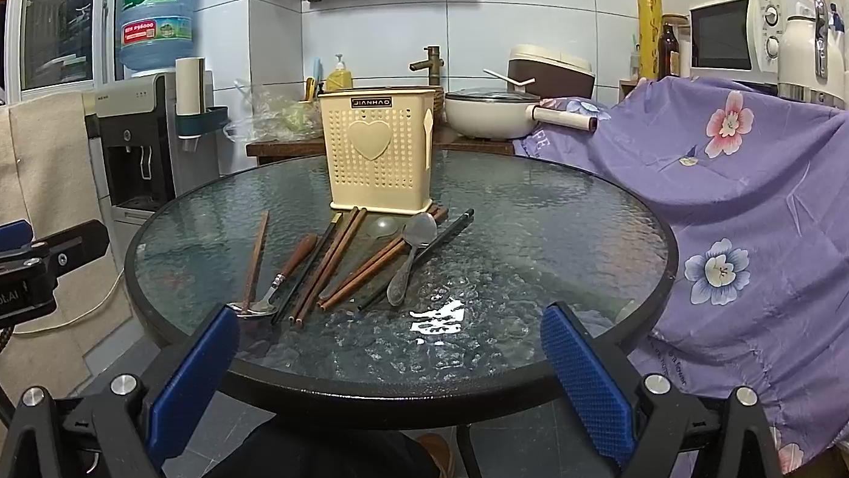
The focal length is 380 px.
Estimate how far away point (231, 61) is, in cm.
110.4
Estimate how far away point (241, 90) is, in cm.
107.0
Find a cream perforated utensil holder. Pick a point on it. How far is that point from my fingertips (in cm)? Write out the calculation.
Where the fingertips would meet: at (390, 299), depth ≈ 12.9 cm
Cream perforated utensil holder: at (375, 131), depth ≈ 46.0 cm
Ahead = object depth − fingertip depth = 46.0 − 12.9 = 33.1 cm
Right of the fingertips ≈ -1.6 cm
Down from the fingertips ≈ -11.6 cm
Total distance = √(ahead² + right² + down²) = √(33.1² + (-1.6)² + (-11.6)²) = 35.1 cm
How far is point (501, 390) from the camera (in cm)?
19.2
